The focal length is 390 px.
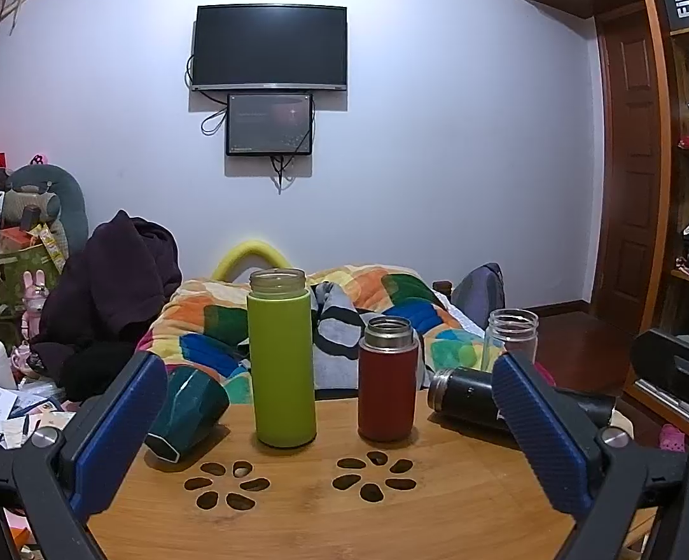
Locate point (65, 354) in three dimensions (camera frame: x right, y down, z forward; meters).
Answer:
(-0.692, 0.206, 0.788)

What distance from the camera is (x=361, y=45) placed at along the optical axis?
1698 mm

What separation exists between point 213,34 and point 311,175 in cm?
85.7

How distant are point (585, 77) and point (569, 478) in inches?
111.51

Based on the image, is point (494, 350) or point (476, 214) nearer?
point (494, 350)

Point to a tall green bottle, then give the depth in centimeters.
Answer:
(281, 359), 36.2 centimeters

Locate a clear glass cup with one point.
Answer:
(512, 336)

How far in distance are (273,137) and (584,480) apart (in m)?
1.808

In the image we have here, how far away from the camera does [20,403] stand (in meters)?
0.601

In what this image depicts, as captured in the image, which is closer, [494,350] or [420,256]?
[494,350]

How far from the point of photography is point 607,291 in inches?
86.03

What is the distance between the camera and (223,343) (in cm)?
87.6

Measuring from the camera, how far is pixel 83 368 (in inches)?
27.91

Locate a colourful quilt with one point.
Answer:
(393, 301)

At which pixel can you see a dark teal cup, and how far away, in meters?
(185, 410), 0.345 meters

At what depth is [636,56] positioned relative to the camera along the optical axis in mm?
1593

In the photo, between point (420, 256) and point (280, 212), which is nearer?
point (280, 212)

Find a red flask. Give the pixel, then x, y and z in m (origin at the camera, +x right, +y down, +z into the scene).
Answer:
(387, 380), at (0.043, 0.100, 0.377)

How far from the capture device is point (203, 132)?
1678 mm

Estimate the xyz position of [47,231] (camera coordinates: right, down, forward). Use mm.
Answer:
(-1339, -186, 1385)

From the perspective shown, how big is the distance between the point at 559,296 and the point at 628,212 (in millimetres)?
738

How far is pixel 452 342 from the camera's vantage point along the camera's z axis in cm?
80.5

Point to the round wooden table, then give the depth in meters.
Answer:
(331, 545), 0.251 meters
